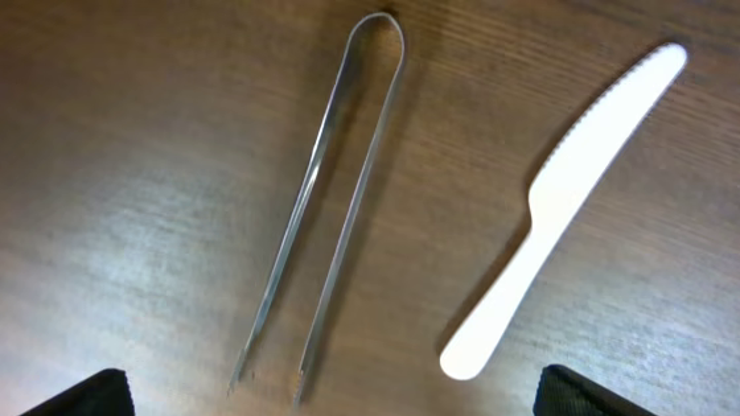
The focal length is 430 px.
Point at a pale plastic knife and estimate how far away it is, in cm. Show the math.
Location: (578, 163)
Opposite edges: (444, 370), (659, 46)
Apparent size = sqrt((659 - 444)^2 + (370 - 46)^2) = 389 px
Physical size: about 16.9 cm
Depth = focal length * physical size / apparent size = 430 * 16.9 / 389 = 18.7 cm
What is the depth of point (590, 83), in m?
0.163
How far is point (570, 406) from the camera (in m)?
0.082
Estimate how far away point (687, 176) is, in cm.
17.1
